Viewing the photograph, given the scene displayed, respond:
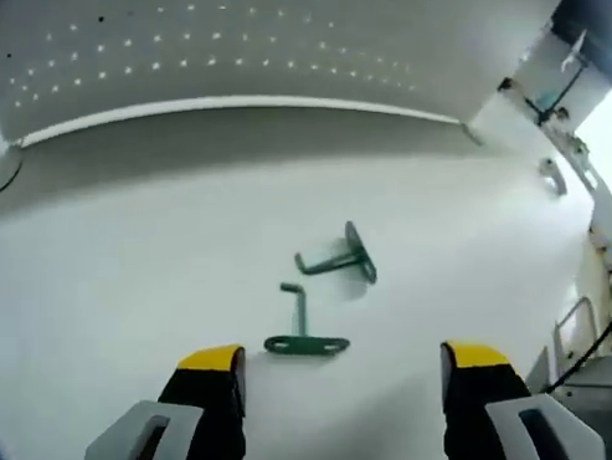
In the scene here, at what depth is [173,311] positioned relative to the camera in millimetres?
129

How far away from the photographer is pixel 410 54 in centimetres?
24.6

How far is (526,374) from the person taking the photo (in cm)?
15.6

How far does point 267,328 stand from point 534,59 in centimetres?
528.6

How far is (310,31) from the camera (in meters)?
0.195

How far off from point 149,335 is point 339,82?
29.0 cm

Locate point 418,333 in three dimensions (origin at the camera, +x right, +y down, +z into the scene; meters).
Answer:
(0.076, 0.072, 0.160)

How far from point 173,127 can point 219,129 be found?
44 mm

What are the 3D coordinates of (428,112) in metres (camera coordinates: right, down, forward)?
(0.192, -0.189, 0.359)

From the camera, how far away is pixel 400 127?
0.314m

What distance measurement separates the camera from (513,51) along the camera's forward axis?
0.863 feet

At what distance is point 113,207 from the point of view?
148mm

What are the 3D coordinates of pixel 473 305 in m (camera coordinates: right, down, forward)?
(0.140, 0.066, 0.185)

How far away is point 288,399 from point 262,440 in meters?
0.029

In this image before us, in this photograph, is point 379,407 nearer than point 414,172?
Yes

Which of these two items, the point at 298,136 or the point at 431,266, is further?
the point at 298,136

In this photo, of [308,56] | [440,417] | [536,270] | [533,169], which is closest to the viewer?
[440,417]

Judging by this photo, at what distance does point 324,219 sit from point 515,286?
0.223 meters

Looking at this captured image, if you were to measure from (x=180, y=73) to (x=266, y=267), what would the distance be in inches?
7.25

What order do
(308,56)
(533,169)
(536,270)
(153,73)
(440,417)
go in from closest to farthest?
1. (440,417)
2. (153,73)
3. (308,56)
4. (536,270)
5. (533,169)

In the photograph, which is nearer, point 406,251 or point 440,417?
point 440,417

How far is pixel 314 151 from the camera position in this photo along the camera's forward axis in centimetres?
23.3

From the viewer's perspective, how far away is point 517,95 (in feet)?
4.506
